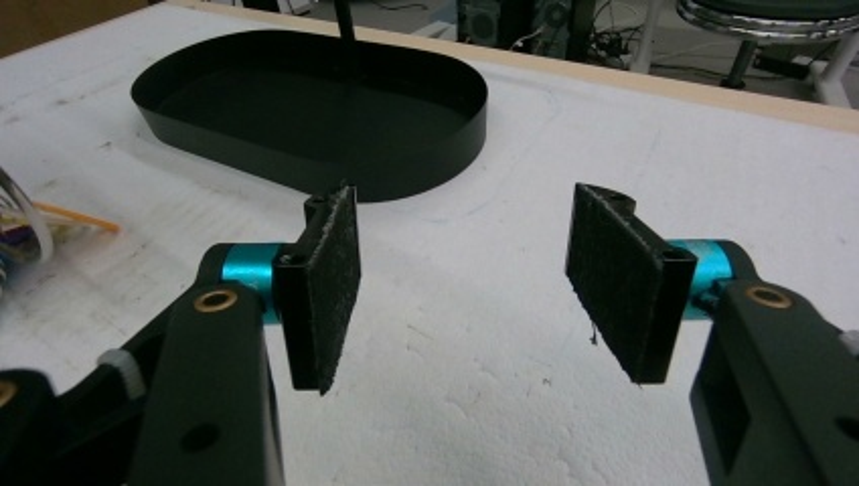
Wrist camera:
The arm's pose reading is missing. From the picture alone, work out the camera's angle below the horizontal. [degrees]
45 degrees

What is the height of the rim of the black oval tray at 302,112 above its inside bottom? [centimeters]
3 cm

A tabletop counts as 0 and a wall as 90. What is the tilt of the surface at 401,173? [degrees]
90 degrees

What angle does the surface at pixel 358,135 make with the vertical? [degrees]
89 degrees

